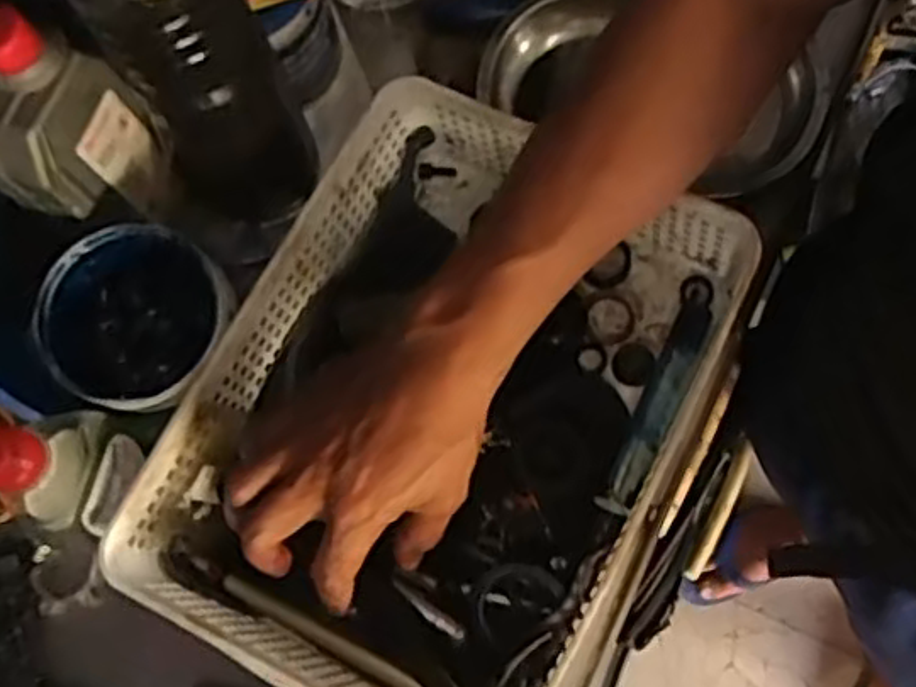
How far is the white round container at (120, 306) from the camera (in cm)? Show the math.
Opposite edges: (178, 234), (70, 394)
Real size: about 11.3 cm
Size in pixels = sqrt((178 - 70)^2 + (394 - 234)^2) = 193 px
Focal length: about 970 px
Distance from the camera = focal length * real size / size in pixels = 970 * 11.3 / 193 = 56.8 cm
